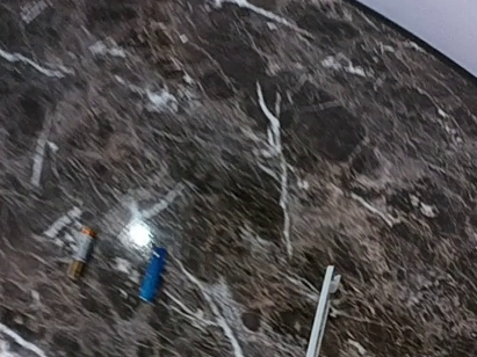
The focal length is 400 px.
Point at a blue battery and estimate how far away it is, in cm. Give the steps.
Pixel: (150, 285)
Edge pixels: (145, 300), (162, 248)
Span in pixels = sqrt((162 - 145)**2 + (300 - 248)**2) = 55 px
Physical span ~ 4.2 cm
Depth = focal length * physical span / span in pixels = 400 * 4.2 / 55 = 30.5 cm
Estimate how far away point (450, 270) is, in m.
0.312
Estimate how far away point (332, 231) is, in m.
0.315
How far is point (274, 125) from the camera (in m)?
0.345
